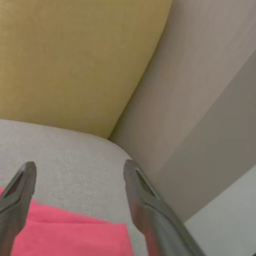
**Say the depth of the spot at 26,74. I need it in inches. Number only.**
14.4

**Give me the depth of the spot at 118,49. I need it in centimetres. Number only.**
39.8

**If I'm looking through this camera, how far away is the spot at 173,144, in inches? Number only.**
16.4

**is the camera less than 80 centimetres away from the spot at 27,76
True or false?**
true

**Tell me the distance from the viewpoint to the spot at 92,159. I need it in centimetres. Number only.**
35.7

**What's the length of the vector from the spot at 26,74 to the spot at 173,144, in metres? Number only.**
0.289

